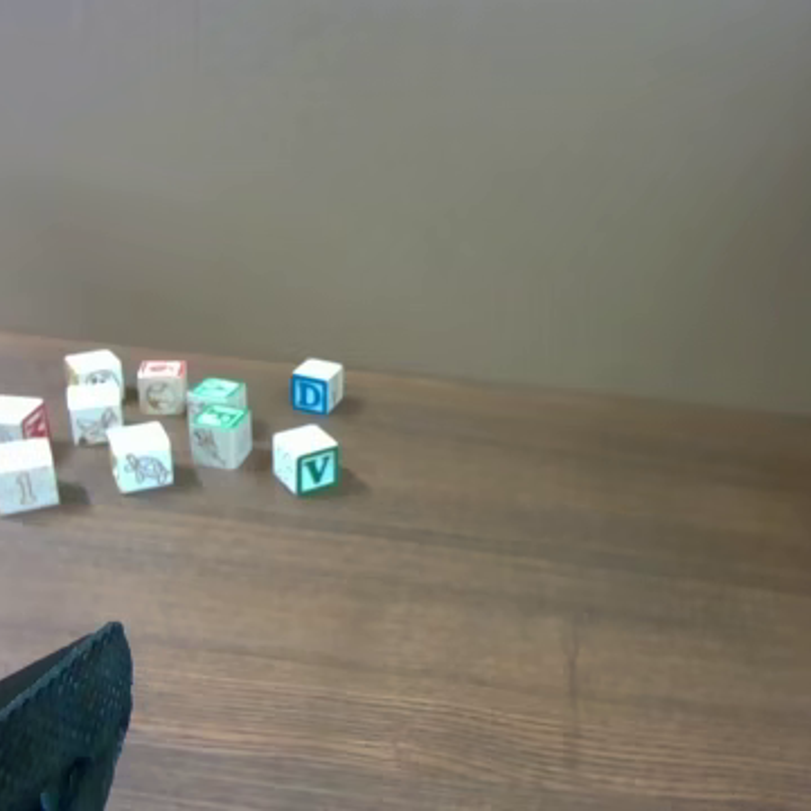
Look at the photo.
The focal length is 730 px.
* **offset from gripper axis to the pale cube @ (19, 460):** left: 25.7 centimeters, then down: 12.3 centimeters
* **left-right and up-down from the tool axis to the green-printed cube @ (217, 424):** left: 16.7 centimeters, then down: 12.8 centimeters
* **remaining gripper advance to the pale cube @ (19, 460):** 27.5 centimeters
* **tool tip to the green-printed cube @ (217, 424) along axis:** 33.2 centimeters
